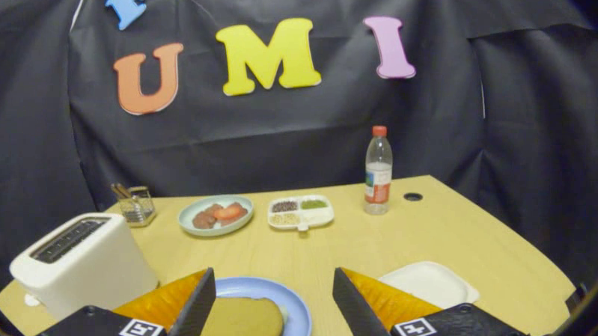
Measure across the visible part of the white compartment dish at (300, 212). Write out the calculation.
Actual span ≈ 16.5 cm
Edges: (267, 217), (333, 209)
Span in pixels = √((333 - 267)² + (217 - 209)²) = 66 px
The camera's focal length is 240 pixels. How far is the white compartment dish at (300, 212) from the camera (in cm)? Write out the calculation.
Distance from the camera = focal length · actual span / span in pixels = 240 · 16.5 / 66 = 60.0 cm
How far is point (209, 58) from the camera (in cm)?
79.8
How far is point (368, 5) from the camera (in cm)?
70.1
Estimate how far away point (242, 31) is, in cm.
76.6
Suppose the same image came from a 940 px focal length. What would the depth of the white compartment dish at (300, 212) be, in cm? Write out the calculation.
Distance from the camera = focal length · actual span / span in pixels = 940 · 16.5 / 66 = 235.0 cm
